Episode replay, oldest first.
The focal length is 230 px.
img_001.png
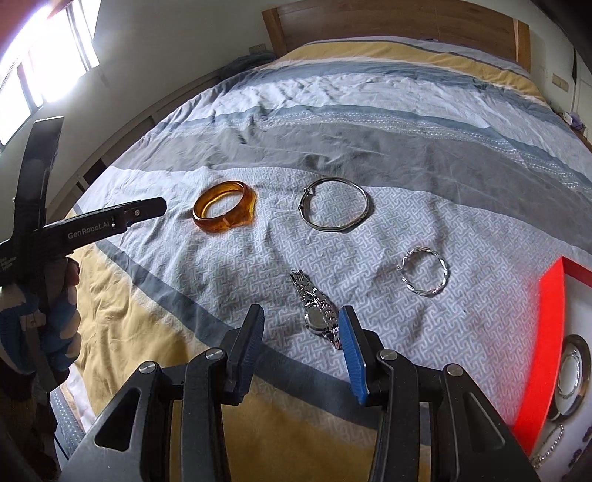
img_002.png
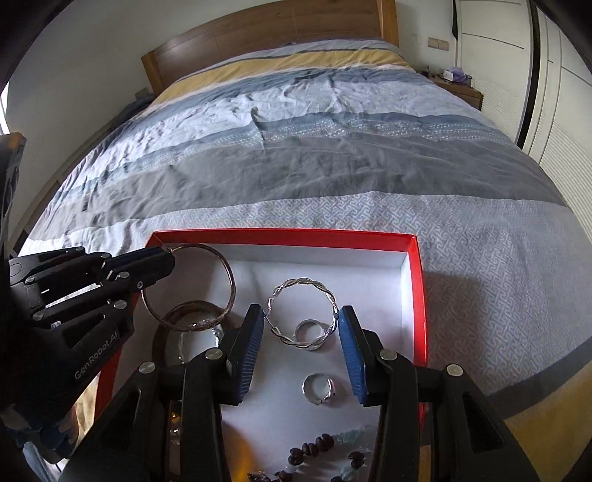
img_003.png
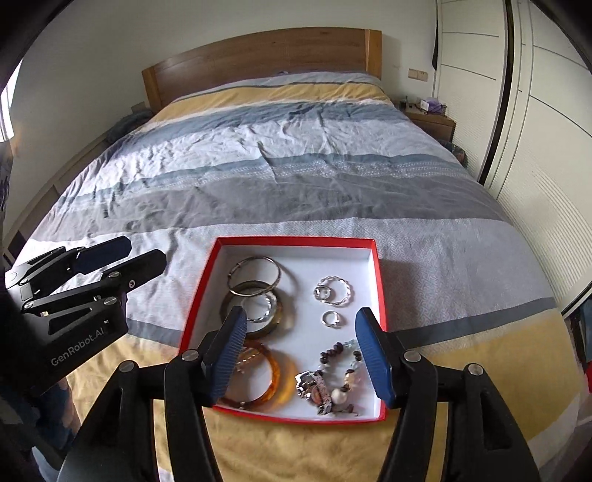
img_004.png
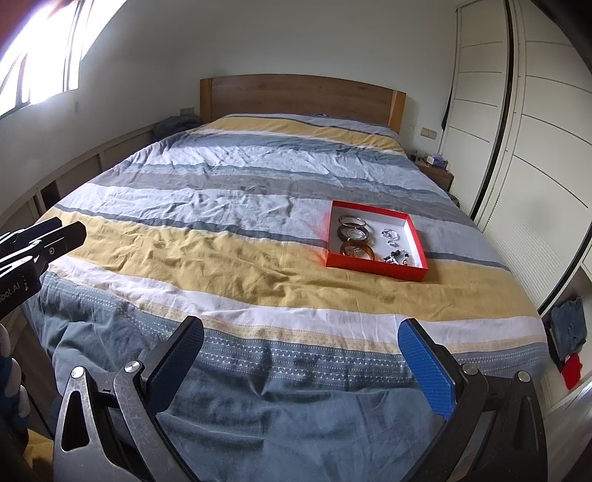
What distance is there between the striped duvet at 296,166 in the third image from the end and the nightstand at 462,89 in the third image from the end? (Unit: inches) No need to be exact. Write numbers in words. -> Fifty-seven inches.
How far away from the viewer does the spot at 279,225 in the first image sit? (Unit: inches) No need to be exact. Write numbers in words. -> Eight inches.
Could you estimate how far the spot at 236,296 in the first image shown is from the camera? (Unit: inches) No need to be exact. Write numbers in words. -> Seven inches.
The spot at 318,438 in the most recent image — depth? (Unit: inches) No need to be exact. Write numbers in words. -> Eight inches.
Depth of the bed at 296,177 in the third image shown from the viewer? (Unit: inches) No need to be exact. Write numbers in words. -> Seventeen inches.
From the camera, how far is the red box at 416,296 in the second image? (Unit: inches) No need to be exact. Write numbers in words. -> Four inches.
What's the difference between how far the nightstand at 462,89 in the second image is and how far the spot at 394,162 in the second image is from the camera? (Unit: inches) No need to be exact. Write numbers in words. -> Twenty-four inches.
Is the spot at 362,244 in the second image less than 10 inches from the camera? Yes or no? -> Yes.
